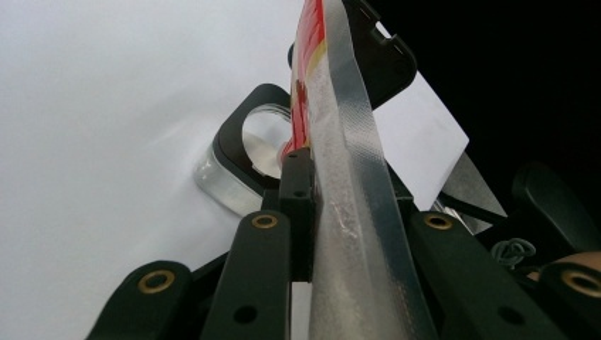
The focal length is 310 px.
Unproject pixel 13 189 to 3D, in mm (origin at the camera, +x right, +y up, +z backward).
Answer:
(-188, -12, -200)

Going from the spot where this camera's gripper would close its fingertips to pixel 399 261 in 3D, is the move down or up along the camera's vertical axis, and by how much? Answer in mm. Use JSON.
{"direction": "down", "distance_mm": 19}

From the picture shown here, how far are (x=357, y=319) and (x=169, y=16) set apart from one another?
32.1 cm

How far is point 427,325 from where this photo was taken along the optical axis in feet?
0.201

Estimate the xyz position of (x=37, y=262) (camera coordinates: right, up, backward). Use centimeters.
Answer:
(-16.9, -5.9, -19.6)

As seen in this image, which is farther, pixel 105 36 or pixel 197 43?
pixel 197 43

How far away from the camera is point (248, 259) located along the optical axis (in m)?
0.064

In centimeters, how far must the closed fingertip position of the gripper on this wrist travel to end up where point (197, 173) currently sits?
16.4

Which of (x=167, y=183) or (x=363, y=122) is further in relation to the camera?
(x=167, y=183)

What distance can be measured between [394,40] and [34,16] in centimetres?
26.9

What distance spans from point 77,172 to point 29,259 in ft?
0.206

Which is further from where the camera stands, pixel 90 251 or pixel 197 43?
pixel 197 43

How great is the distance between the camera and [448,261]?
6.4cm

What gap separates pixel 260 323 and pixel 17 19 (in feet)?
1.002

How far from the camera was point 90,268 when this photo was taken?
208 millimetres

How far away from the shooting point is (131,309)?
0.055 m

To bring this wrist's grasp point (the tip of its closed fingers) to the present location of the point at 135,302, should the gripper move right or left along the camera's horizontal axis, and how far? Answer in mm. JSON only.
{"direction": "left", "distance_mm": 40}

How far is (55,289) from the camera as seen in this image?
197mm

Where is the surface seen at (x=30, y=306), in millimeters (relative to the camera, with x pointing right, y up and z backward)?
(-167, -84, -189)

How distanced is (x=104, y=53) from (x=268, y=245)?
267 mm

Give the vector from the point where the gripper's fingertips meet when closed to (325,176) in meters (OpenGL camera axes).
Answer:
(-0.003, 0.000, 0.025)

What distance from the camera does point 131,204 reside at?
0.759 ft

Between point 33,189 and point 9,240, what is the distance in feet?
0.112

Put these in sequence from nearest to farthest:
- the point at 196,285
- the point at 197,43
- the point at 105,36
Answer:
the point at 196,285 → the point at 105,36 → the point at 197,43

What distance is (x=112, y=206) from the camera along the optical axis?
0.740 feet

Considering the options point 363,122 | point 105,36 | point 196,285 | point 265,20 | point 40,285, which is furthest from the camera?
point 265,20

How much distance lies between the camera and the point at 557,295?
0.060 m
